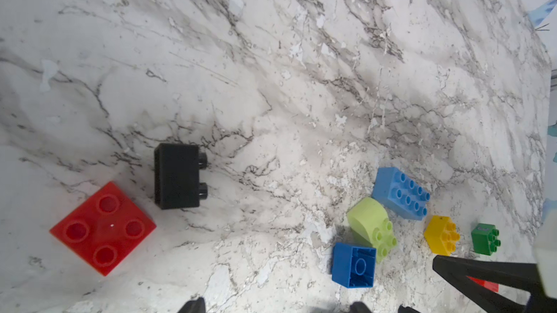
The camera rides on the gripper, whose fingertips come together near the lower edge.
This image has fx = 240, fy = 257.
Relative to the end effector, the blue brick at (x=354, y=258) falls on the right.
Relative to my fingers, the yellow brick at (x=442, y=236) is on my right.
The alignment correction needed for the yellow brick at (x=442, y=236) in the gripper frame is 20.2 centimetres right and 10.3 centimetres down.
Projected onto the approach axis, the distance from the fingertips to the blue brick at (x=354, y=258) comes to 9.4 centimetres.
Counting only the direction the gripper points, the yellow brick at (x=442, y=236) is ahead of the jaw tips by 16.2 centimetres.
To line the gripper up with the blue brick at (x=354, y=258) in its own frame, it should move 7.1 centimetres right and 6.8 centimetres down.
